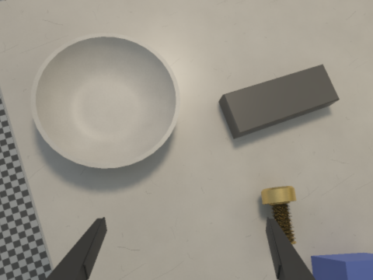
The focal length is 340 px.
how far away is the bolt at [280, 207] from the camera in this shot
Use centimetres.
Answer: 23.7 centimetres.
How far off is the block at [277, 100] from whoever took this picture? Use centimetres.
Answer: 25.9 centimetres.
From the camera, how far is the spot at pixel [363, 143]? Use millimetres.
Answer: 279 millimetres.
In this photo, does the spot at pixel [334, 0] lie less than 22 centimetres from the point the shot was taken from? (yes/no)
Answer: No.
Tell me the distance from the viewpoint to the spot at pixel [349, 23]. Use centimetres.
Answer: 30.8 centimetres.
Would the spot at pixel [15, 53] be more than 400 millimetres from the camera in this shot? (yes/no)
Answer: No.
